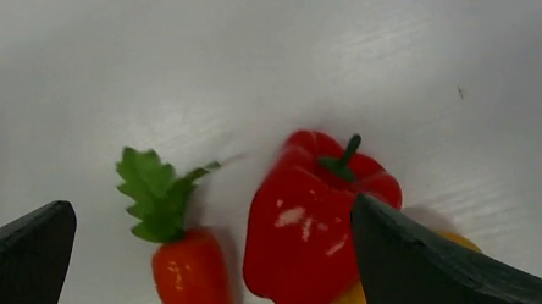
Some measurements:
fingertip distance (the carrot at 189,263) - 14.0 cm
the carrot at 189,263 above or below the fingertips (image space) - below
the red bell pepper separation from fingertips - 10.5 cm
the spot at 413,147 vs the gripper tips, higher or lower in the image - higher
